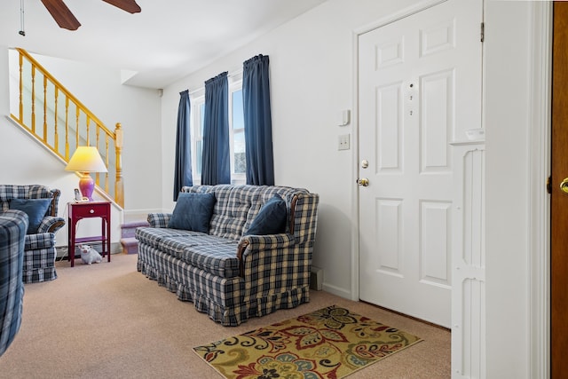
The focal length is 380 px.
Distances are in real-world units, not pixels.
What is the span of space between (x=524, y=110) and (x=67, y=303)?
318 cm

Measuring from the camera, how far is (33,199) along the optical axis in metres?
3.96

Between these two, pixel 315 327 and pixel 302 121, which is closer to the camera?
pixel 315 327

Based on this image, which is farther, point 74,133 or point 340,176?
point 74,133

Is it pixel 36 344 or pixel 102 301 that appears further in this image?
pixel 102 301

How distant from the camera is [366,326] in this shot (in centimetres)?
239

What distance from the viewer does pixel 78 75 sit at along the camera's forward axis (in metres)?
5.63

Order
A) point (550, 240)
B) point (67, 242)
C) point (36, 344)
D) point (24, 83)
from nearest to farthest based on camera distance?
point (550, 240) < point (36, 344) < point (67, 242) < point (24, 83)

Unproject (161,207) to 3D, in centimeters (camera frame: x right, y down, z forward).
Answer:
(-199, 29, 610)

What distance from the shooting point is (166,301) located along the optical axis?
9.58 feet

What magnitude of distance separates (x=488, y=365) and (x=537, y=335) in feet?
0.79

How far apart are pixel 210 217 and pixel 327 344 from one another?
202 centimetres

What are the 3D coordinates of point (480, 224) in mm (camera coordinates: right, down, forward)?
(803, 141, 1537)

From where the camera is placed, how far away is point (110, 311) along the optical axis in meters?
2.71

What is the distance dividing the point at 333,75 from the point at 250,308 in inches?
75.2

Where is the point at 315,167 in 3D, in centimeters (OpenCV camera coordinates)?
(27, -19, 326)

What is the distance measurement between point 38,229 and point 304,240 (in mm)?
2692

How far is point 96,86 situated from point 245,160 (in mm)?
3106

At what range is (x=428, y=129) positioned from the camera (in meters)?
2.43

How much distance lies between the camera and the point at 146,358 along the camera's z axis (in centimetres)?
197

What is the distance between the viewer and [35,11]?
329 cm

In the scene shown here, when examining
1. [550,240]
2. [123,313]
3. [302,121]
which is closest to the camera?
[550,240]

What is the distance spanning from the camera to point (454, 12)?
7.39ft
